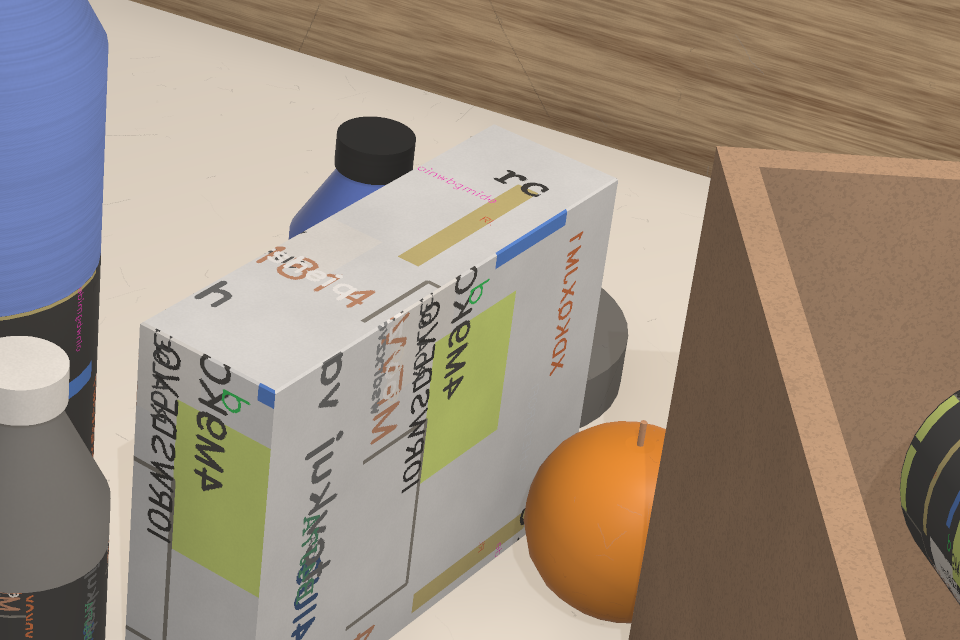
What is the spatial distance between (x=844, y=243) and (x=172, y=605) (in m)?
0.260

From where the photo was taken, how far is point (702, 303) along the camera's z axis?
0.864 m

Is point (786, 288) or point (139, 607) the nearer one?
point (786, 288)

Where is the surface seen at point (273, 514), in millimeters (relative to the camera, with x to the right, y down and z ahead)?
(-68, 64, 863)

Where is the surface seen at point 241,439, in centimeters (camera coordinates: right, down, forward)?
(-7.7, 3.9, 85.1)

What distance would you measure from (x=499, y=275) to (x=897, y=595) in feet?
0.604

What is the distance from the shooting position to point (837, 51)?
1237mm

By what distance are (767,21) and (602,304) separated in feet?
0.621

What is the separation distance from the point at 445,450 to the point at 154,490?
4.50 inches

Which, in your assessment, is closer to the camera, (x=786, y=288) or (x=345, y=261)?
(x=786, y=288)

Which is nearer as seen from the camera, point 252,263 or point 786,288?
point 786,288

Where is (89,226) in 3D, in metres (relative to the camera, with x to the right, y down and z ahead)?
(-0.127, -0.030, 0.857)

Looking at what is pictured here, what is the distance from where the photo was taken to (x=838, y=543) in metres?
0.679

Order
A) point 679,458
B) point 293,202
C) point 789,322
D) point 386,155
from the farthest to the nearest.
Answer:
1. point 293,202
2. point 386,155
3. point 679,458
4. point 789,322

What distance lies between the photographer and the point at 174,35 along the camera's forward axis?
53.67 inches

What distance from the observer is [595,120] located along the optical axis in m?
1.309

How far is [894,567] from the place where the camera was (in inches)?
37.00

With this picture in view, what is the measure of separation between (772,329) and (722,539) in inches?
3.19

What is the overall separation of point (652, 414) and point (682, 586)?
25.0 centimetres

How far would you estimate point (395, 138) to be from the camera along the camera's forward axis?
99.6 centimetres

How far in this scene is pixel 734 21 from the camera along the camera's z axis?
1252 mm

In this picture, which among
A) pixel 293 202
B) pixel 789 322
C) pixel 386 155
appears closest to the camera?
pixel 789 322

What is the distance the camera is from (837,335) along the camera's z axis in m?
0.884
